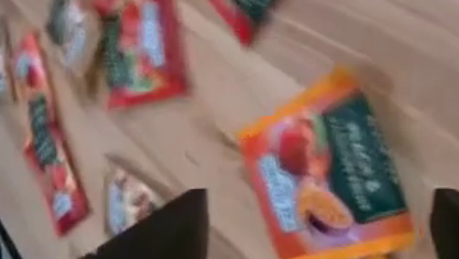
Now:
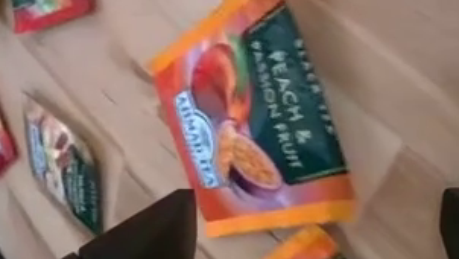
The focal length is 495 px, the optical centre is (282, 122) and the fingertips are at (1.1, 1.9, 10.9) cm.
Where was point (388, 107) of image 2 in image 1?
[432, 163]
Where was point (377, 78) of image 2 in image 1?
[423, 143]
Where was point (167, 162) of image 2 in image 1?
[245, 213]
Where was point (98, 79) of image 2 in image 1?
[183, 148]
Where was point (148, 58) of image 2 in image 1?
[235, 130]
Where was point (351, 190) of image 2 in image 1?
[410, 225]
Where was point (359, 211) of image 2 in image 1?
[414, 241]
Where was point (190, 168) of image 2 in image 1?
[271, 216]
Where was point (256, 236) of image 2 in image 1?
out of view
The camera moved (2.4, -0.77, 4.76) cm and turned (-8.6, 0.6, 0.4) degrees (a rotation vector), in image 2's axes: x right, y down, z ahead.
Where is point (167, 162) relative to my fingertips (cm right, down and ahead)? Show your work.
Same point in image 1: (245, 213)
Lens distortion: small
With the camera's turn undone = (245, 213) rotated by (8.6, -0.6, -0.4) degrees = (241, 138)
Shift in x = 241 - 167 = 74 px
Pixels from centre = 241 - 282 = -41 px
Depth = (focal length * move right - pixels from centre * move ahead) / shift = (495 * 2.4 - (-41) * 4.76) / 74 = (1188 - (-195.16)) / 74 = 1383.16 / 74 = 18.7 cm
Right of the camera = (x - centre x) * depth / focal length = (167 - 282) * 18.7 / 495 = -4.3 cm
Down from the camera = (y - centre y) * depth / focal length = (162 - 122) * 18.7 / 495 = 1.5 cm
From the fingertips = (right, down, depth) - fingertips = (-4.3, 1.5, 18.7) - (1.1, 1.9, 10.9) = (-5.4, -0.4, 7.8) cm
Between the fingers? no
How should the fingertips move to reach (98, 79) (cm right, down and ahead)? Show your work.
Same point in image 1: (183, 148)
Lens distortion: small
With the camera's turn undone = (183, 148) rotated by (8.6, -0.6, -0.4) degrees = (177, 74)
Shift in x = 177 - 98 = 79 px
Pixels from centre = 177 - 282 = -105 px
Depth = (focal length * move right - pixels from centre * move ahead) / shift = (495 * 2.4 - (-105) * 4.76) / 79 = (1188 - (-499.8)) / 79 = 1687.8 / 79 = 21.4 cm
Right of the camera = (x - centre x) * depth / focal length = (98 - 282) * 21.4 / 495 = -8.0 cm
Down from the camera = (y - centre y) * depth / focal length = (79 - 122) * 21.4 / 495 = -1.9 cm
From the fingertips = (right, down, depth) - fingertips = (-8.0, -1.9, 21.4) - (1.1, 1.9, 10.9) = (-9.1, -3.8, 10.5) cm
Between the fingers? no
